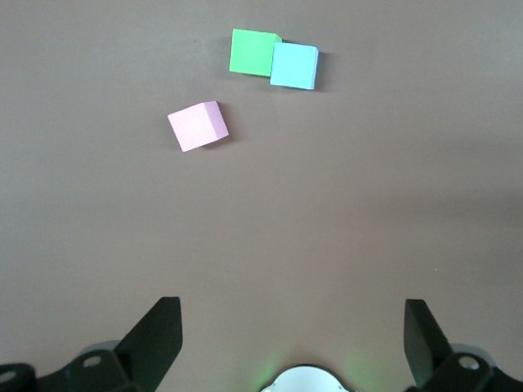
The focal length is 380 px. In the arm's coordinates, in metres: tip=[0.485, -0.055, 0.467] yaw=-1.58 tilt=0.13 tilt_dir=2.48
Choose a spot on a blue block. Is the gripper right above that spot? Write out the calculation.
Blue block: at (295, 61)
Going straight down, the gripper lands at: (333, 160)
Error right in the image ≈ -0.049 m
Error up in the image ≈ 0.152 m
Image right, in the arm's axes = (cos(yaw), sin(yaw)) = (cos(-1.58), sin(-1.58)) = (-0.009, -1.000)
Image up, in the arm's axes = (-sin(yaw), cos(yaw)) = (1.000, -0.009)
Move = error right × image right + error up × image up = -0.049 × (-0.009, -1.000) + 0.152 × (1.000, -0.009) = (0.152, 0.048) m
Target = tip + move = (0.485, -0.055) + (0.152, 0.048) = (0.637, -0.007) m
Length of the move = √(0.152² + 0.048²) = 0.159 m
Lined up (within 0.02 m)? 0.159 ≥ 0.02, so no
